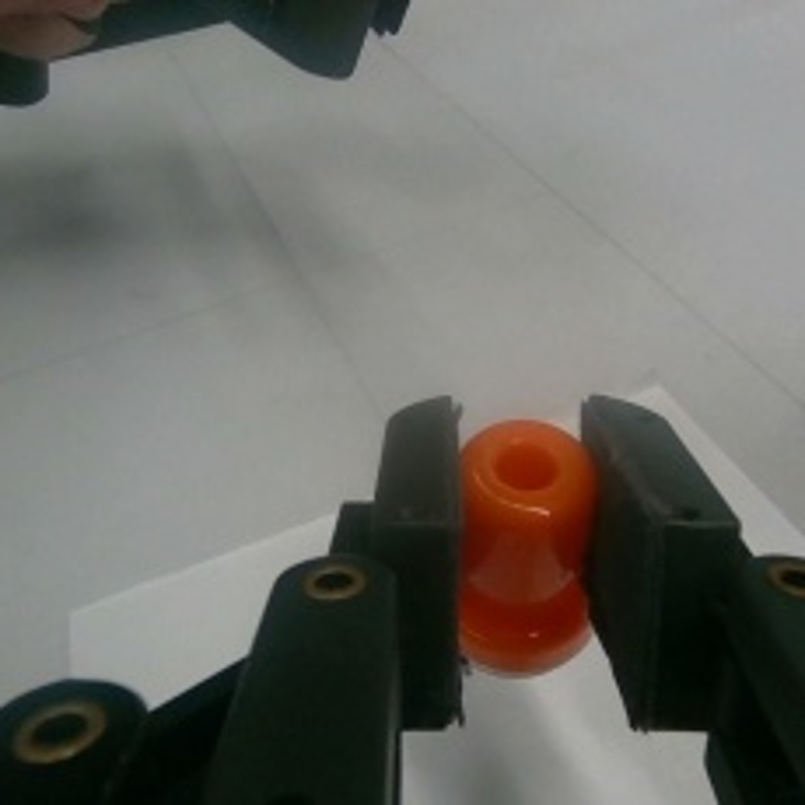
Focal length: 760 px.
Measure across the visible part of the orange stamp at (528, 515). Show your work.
Physical span ~ 3.2 cm
Edge pixels: (525, 674), (531, 422)
Span in the image = sqrt((531 - 525)**2 + (674 - 422)**2) = 252 px
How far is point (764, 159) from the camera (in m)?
0.26
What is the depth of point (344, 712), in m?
0.05
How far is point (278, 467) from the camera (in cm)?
18.7
